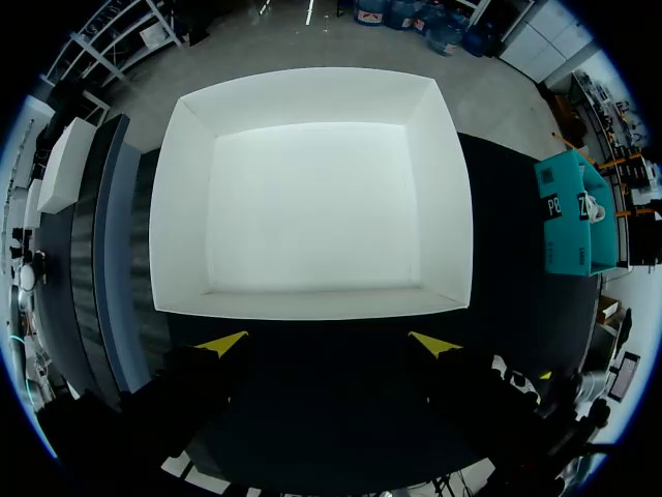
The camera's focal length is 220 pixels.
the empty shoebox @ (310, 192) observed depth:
34.7cm
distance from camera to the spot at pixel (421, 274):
34.2cm
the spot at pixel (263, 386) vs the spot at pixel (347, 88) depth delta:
9.2cm
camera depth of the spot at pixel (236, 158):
34.6cm
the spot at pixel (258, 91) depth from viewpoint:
24.5cm
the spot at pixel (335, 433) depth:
34.6cm
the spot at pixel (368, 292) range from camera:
33.2cm
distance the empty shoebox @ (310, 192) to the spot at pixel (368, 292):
18.5cm
